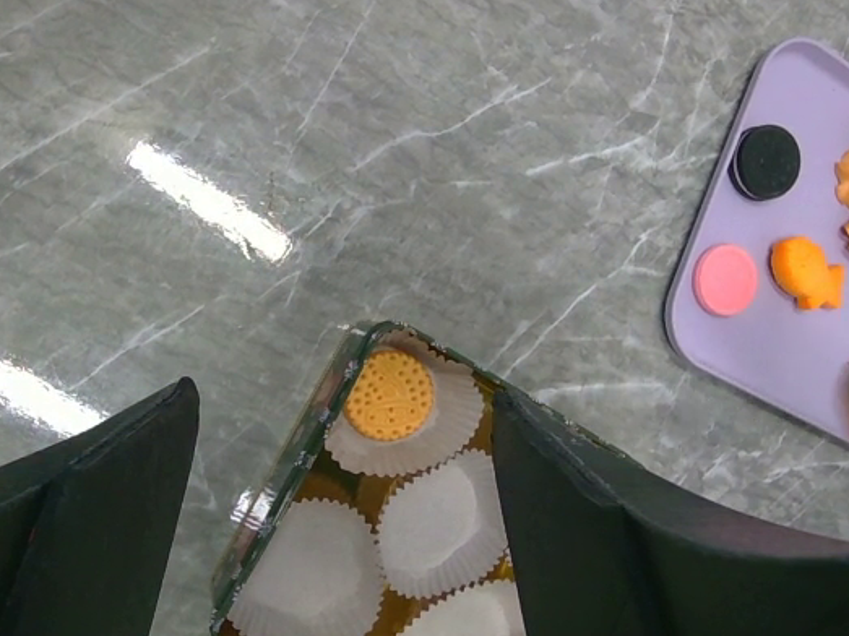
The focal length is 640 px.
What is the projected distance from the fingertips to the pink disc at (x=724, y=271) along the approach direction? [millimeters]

about 196mm

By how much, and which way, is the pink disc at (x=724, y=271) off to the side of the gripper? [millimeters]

right by 224mm

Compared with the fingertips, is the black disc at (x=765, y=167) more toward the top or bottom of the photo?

top

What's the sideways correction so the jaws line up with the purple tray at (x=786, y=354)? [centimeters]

right by 27.7cm

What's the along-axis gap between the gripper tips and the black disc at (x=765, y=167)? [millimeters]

about 244mm

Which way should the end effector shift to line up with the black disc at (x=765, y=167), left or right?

right

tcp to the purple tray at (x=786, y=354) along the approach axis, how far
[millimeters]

about 169mm

